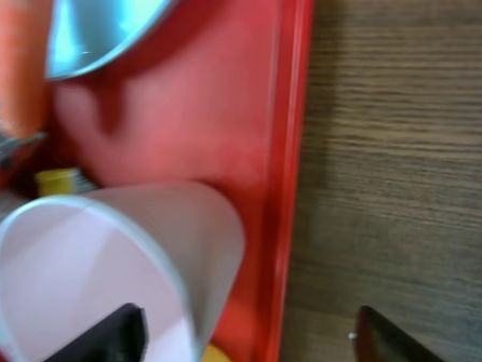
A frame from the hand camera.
1. Is the direct distance between the smooth orange carrot and the gripper's fingertips over 9 cm? (Y/N)
Y
2. In comparison with the red tray located at (186,114), is the smooth orange carrot positioned left or right in the photo?
left
